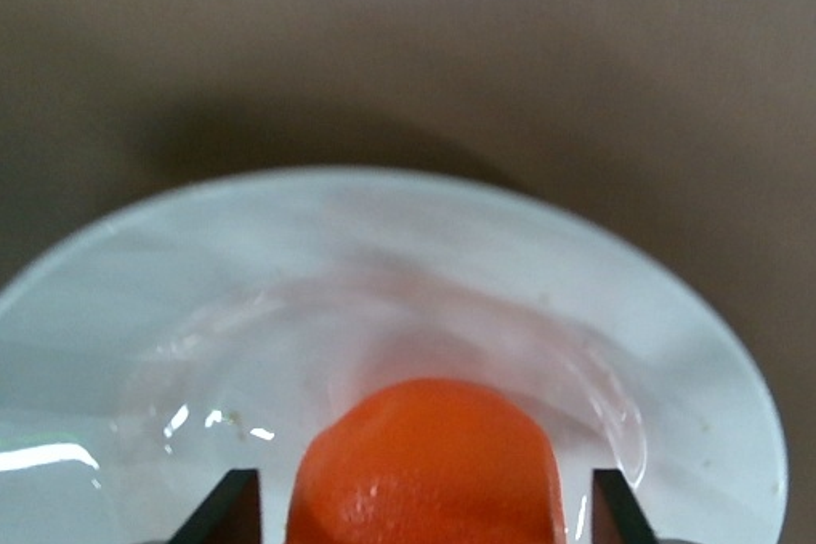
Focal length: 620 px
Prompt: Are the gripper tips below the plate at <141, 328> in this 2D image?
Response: Yes.

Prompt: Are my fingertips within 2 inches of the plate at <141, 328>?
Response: No.

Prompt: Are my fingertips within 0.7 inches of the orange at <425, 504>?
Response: No.

